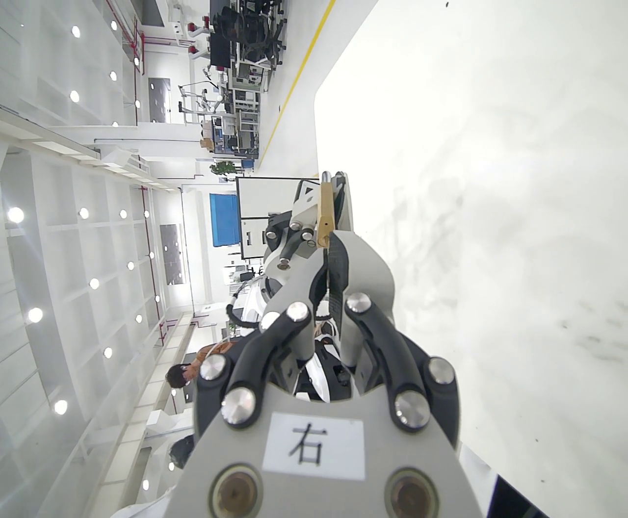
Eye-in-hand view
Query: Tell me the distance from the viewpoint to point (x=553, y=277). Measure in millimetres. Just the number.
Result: 174
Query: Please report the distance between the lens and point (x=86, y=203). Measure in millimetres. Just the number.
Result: 3640
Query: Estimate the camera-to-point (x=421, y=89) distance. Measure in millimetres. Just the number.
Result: 272
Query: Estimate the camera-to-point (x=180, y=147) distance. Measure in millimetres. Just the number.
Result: 4510
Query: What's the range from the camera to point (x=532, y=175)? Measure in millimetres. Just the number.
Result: 180
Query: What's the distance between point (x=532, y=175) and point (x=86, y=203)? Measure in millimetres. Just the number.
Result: 5448
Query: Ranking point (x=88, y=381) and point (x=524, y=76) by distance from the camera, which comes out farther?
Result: point (x=88, y=381)
